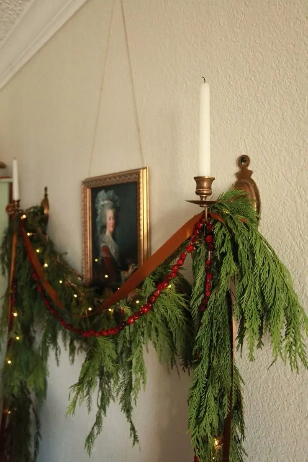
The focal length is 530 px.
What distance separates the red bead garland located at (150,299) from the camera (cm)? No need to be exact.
about 119 cm

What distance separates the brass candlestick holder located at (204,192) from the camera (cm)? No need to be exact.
about 108 cm

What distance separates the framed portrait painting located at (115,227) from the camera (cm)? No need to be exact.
about 154 cm

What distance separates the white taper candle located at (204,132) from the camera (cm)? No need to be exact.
about 108 cm

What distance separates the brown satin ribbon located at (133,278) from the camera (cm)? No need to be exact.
about 122 cm

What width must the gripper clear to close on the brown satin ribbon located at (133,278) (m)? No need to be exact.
about 0.03 m

